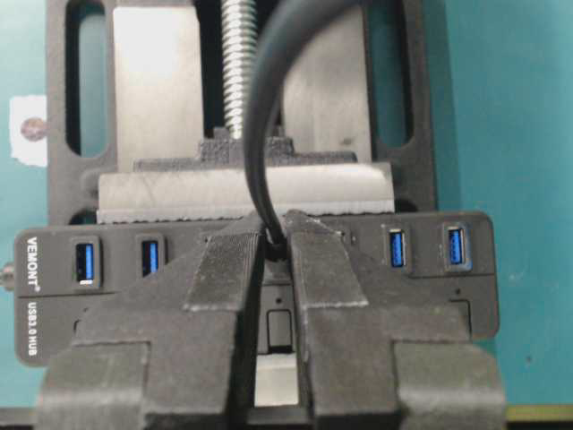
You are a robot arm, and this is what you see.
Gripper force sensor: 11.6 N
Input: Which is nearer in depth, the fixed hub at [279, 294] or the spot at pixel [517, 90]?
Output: Closer: the fixed hub at [279, 294]
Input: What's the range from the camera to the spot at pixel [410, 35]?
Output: That's 25.4 centimeters.
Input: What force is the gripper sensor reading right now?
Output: The gripper force sensor reads 11.6 N.
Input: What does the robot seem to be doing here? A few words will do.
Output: Plugging or unplugging a cable
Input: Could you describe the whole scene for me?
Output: Two dark gripper fingers close around a black cable over a black USB hub with blue ports. The hub sits against the jaw of a metal vise with a threaded screw. Everything rests on a teal surface.
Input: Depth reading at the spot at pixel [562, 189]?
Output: About 26.4 centimeters.
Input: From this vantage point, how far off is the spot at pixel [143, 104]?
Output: Maybe 22.1 centimeters.
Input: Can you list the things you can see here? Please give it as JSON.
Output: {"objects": ["black USB hub", "metal vise with a threaded screw", "black cable", "dark gripper fingers", "teal surface", "white patch with a brownish round spot"]}
